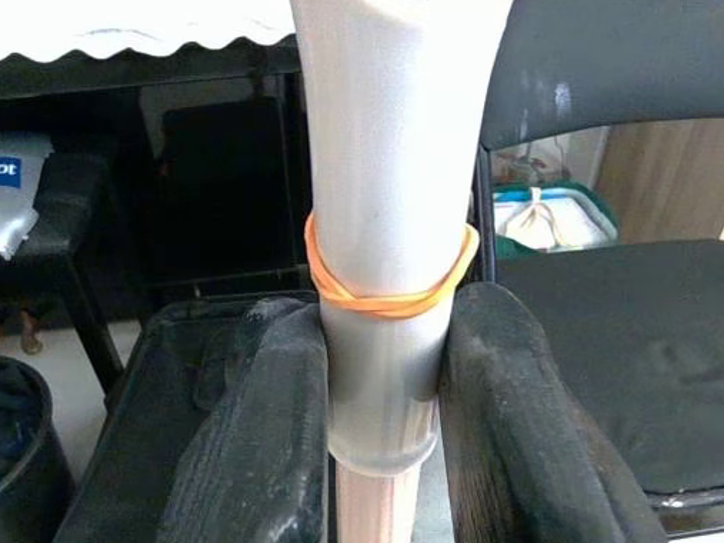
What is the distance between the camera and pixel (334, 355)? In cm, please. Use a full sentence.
Seen from the camera, pixel (334, 355) lies at a depth of 9.2 cm.

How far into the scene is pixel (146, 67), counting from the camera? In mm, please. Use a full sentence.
The camera is separated from pixel (146, 67) by 654 mm.

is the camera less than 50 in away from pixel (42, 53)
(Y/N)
Y

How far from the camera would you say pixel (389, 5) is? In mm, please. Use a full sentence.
From the lens, pixel (389, 5) is about 58 mm away.

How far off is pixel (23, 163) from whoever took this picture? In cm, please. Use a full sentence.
Pixel (23, 163) is at a depth of 74.8 cm.

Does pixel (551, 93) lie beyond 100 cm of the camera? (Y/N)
N

